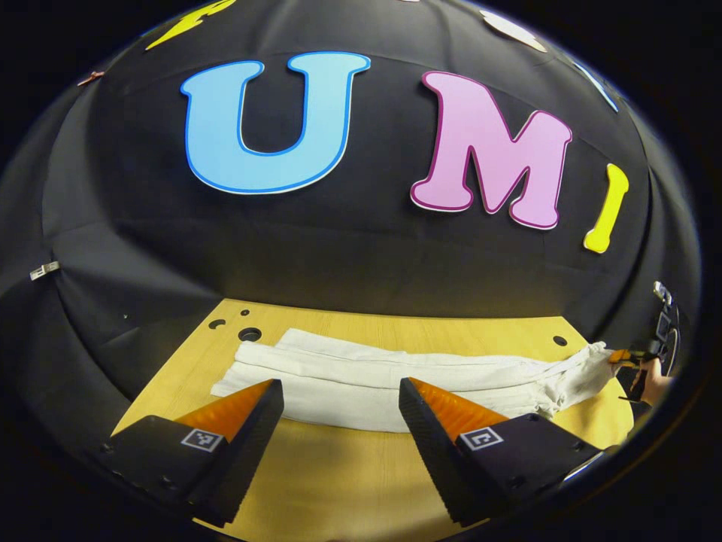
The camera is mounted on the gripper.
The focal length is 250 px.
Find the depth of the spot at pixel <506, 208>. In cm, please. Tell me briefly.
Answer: The spot at pixel <506, 208> has a depth from the camera of 39.1 cm.
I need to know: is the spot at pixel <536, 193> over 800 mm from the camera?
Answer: No.
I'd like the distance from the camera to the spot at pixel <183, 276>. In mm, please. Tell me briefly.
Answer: Measured from the camera, the spot at pixel <183, 276> is 511 mm away.
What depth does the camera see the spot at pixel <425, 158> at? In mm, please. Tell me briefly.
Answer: The range from the camera to the spot at pixel <425, 158> is 346 mm.
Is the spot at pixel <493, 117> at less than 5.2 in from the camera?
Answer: No.
